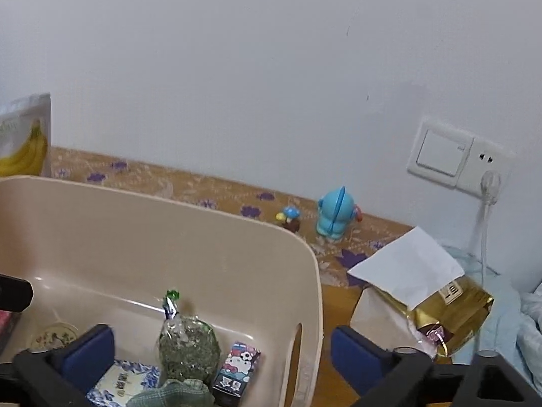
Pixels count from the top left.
For the quickest grab of the beige plastic bin near column 100, row 253, should the gripper parked at the left or right edge of the picture be used? left
Sliding the light blue cloth near column 537, row 349 straight sideways out of the frame, which way is the longer trip, right or left? left
